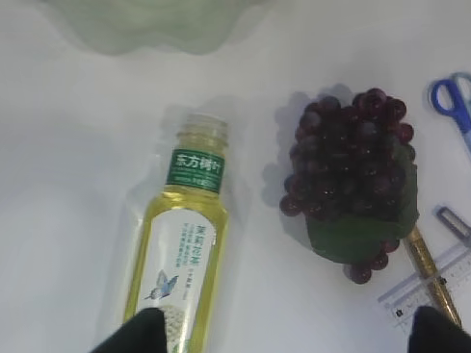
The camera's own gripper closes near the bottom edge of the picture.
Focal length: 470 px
> Report fingertip-to-bottle @ (x=186, y=218) range.
22.1 centimeters
> Report fingertip-to-gold glue pen range.
32.3 centimeters
> Report fingertip-to-grape @ (x=289, y=206) range.
25.5 centimeters
